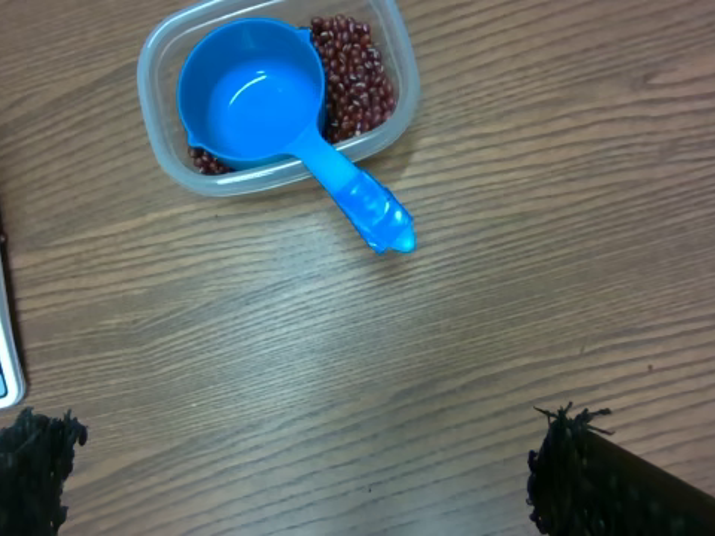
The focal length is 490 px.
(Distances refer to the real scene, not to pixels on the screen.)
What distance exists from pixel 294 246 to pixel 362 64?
12.7cm

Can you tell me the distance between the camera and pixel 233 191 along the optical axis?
280 millimetres

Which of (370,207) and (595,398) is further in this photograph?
(595,398)

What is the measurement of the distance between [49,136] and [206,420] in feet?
0.804

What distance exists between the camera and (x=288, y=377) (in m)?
0.331

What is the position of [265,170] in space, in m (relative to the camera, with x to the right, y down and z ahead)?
(-0.052, -0.055, 0.270)

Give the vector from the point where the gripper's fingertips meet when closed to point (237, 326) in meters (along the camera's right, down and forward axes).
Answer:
(-0.075, 0.007, 0.239)

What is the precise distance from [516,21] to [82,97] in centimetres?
32.4

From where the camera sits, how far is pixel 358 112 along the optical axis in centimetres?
30.1

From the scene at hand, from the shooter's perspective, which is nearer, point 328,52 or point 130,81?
point 328,52

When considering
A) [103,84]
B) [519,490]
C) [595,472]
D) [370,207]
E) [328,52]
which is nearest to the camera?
[595,472]

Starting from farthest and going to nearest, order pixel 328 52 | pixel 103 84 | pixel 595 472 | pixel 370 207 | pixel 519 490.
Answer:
1. pixel 103 84
2. pixel 519 490
3. pixel 328 52
4. pixel 370 207
5. pixel 595 472

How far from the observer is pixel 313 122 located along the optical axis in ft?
0.873

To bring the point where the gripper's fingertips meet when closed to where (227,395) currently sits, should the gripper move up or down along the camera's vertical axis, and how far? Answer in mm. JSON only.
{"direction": "down", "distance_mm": 55}

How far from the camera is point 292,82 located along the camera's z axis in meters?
0.310

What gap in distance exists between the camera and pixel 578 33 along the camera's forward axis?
0.351m

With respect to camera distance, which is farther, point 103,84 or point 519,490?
point 103,84

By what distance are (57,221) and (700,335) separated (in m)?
0.452

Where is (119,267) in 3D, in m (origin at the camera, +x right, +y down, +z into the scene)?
(-0.174, -0.001, 0.337)

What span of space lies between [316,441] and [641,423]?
211 mm

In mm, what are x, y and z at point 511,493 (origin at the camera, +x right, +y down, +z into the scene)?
(100, 147, 326)

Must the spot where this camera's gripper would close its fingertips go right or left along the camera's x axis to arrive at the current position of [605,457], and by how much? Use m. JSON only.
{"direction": "right", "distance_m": 0.049}

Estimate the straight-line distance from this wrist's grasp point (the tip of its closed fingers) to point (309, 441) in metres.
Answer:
0.250

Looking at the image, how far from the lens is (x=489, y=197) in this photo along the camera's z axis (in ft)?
1.121

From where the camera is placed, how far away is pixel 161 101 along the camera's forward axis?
27.9 cm

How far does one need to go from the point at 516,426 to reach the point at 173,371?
0.774ft

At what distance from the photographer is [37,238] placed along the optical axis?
33.8 centimetres
